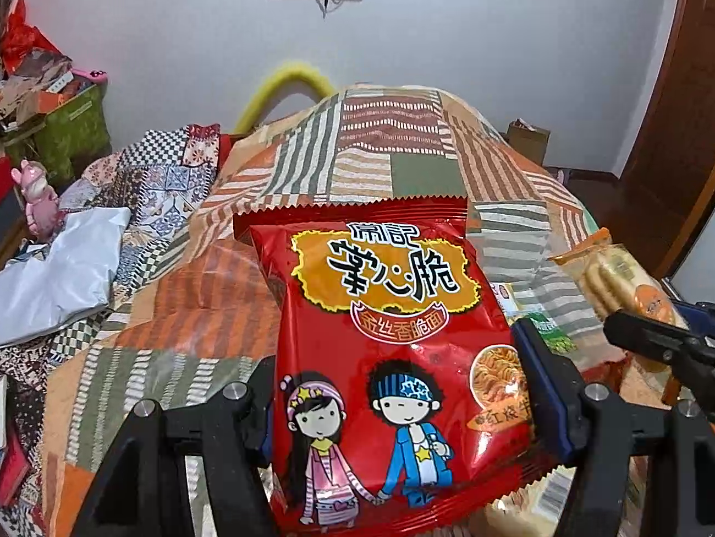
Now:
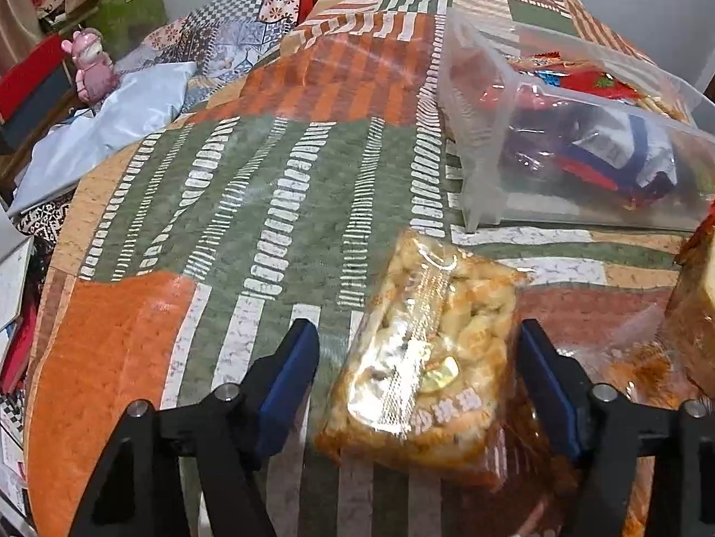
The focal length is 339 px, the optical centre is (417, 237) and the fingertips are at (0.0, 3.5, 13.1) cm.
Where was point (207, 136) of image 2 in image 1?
[132, 367]
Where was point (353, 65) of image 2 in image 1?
[239, 274]
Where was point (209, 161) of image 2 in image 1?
[136, 391]
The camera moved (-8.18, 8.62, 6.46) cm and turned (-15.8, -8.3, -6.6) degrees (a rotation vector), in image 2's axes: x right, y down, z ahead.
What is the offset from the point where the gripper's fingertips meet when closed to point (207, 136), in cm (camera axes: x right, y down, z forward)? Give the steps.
In image 1: (132, 367)
Lens distortion: too large to triangulate
Depth by eye ≈ 18.1 cm
Right of the camera ≈ -13.6 cm
Down from the camera ≈ -6.5 cm
Offset = (right, down, depth) − fingertips = (-13.6, -6.5, 18.1) − (0.0, 3.5, 13.1) = (-13.6, -10.0, 5.0) cm
Would the fingertips close on that exact spot? no
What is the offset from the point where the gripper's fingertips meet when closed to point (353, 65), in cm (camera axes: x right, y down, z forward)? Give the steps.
In image 1: (239, 274)
Lens distortion: too large to triangulate
Depth by eye ≈ 27.8 cm
Right of the camera ≈ -5.9 cm
Down from the camera ≈ -15.8 cm
Offset = (right, down, depth) − fingertips = (-5.9, -15.8, 27.8) − (0.0, 3.5, 13.1) = (-5.9, -19.3, 14.7) cm
Would the fingertips close on that exact spot? no
